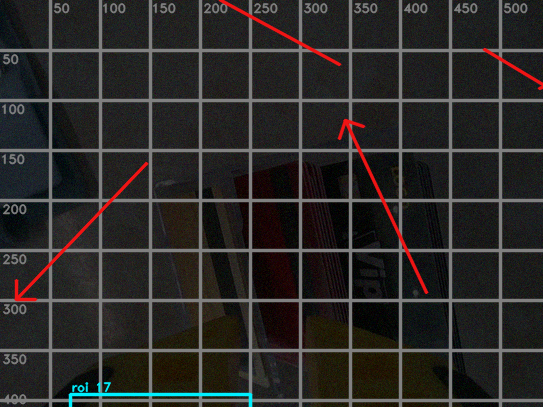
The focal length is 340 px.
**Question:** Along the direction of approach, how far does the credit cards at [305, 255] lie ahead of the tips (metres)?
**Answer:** Approximately 0.039 metres.

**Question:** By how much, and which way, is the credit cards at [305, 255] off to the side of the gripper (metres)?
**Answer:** Right: 0.013 metres.

